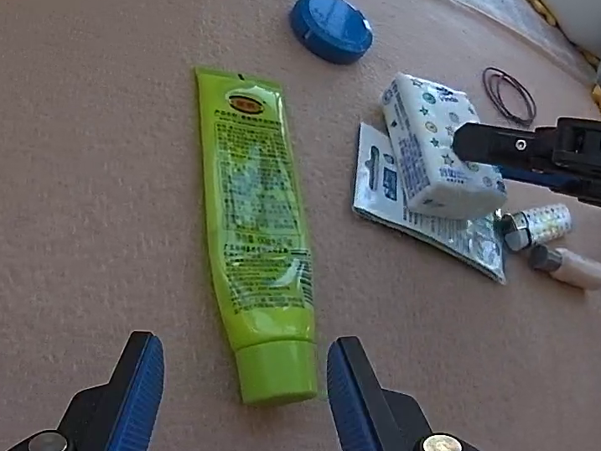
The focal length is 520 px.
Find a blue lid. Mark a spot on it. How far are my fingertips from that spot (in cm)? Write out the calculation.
Where the fingertips would meet: pixel (246, 345), depth: about 13.1 cm
Blue lid: pixel (333, 30), depth: about 27.2 cm
Ahead = object depth - fingertip depth = 27.2 - 13.1 = 14.1 cm
Right of the fingertips: about 4.8 cm
Down from the fingertips: about -13.5 cm
Total distance = sqrt(ahead^2 + right^2 + down^2) = sqrt(14.1^2 + 4.8^2 + (-13.5)^2) = 20.1 cm
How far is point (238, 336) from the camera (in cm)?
17.5
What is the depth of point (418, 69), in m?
0.312
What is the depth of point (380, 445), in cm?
7.9
